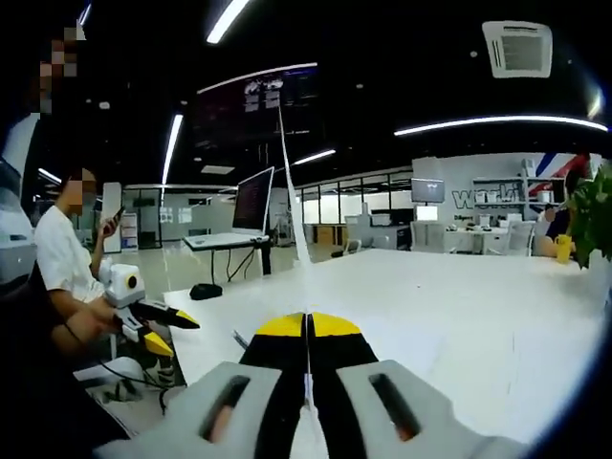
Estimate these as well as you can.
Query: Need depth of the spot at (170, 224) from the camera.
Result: 520.8 cm
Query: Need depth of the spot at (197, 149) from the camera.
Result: 76.6 cm
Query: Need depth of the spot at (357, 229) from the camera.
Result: 310.6 cm
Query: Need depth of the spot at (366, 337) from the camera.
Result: 30.2 cm
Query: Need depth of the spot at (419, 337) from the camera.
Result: 27.2 cm
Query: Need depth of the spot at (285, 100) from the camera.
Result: 66.9 cm
